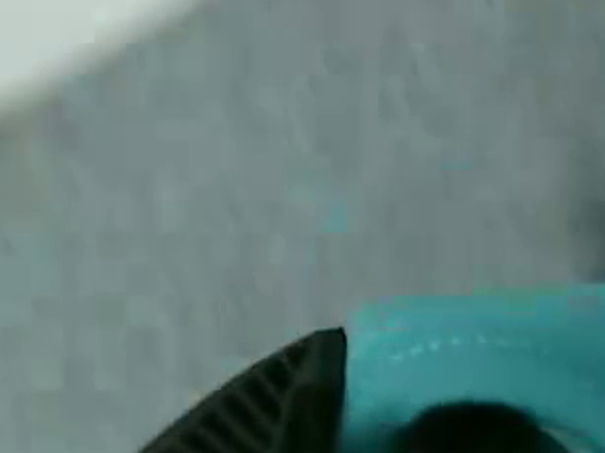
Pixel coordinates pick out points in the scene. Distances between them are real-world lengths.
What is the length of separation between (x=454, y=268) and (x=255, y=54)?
6.55 inches

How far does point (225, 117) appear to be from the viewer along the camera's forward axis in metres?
0.443

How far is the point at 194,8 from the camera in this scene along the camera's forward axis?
476 millimetres

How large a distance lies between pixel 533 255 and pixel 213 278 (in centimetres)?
15.9

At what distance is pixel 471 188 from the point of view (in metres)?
0.349

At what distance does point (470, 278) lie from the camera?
1.091 ft

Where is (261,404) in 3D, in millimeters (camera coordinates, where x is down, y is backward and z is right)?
(23, -117, -5)

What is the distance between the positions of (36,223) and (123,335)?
108mm

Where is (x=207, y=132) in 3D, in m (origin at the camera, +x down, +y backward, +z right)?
(-0.046, -0.447, -0.046)

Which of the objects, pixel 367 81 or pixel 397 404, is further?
pixel 367 81

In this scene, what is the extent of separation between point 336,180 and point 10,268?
219 mm

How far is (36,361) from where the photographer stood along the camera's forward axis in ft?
1.574

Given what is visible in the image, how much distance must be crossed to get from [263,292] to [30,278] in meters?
0.167

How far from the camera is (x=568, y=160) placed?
1.067ft

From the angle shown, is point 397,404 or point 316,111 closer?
point 397,404

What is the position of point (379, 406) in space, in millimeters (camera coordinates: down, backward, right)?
(24, -117, 10)

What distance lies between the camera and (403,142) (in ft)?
1.235

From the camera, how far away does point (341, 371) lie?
0.407 feet

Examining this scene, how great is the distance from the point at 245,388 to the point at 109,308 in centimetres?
34.9

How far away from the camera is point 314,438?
0.119 m
